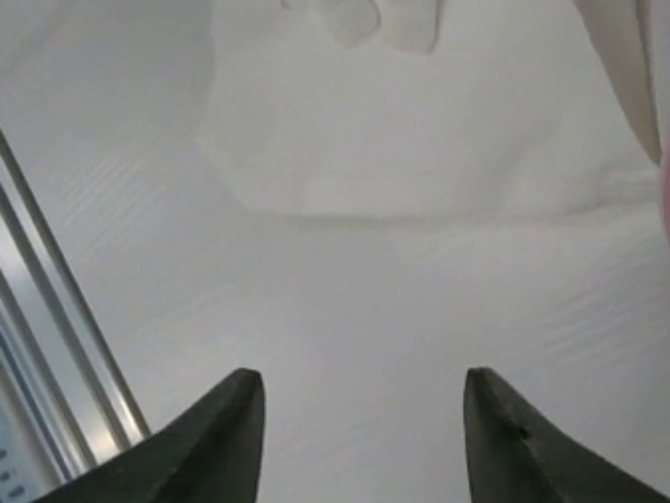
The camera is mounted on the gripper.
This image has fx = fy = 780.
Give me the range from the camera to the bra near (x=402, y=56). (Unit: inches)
Around 10.8 inches
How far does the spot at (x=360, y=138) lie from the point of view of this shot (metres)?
Around 0.287 metres
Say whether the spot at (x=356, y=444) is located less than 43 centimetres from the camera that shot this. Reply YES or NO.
YES
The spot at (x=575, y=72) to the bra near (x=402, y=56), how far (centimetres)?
Around 6.2 centimetres
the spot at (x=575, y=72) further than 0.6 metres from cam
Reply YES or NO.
NO
